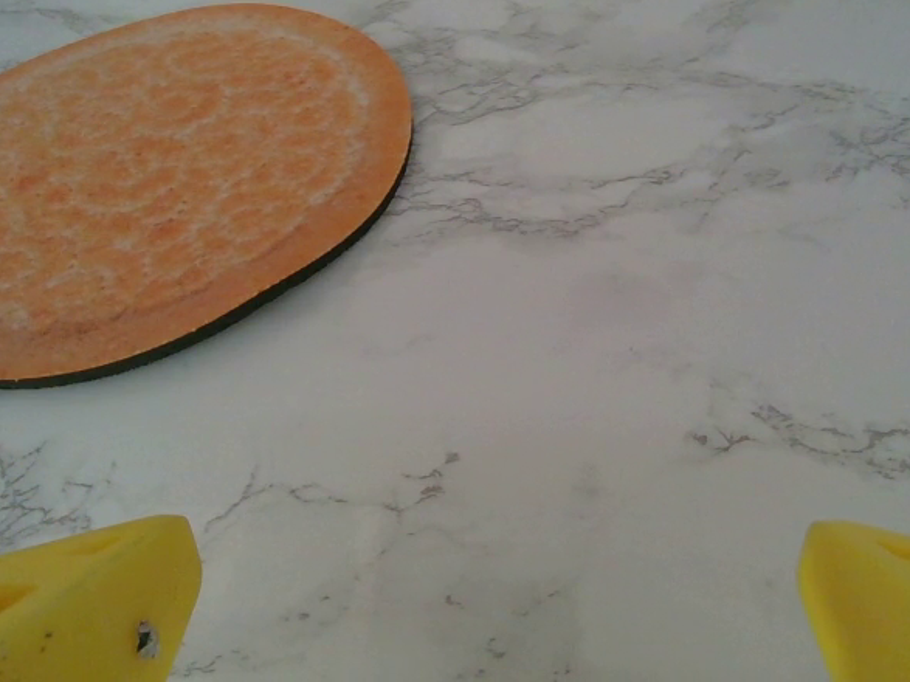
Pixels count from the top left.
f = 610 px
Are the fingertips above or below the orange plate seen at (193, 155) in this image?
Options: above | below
below
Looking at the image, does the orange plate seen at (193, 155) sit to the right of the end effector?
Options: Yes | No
No
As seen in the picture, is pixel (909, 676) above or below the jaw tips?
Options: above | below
below
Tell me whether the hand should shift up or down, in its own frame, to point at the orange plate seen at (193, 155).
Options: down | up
up
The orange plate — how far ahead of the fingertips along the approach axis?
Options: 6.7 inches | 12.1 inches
6.7 inches
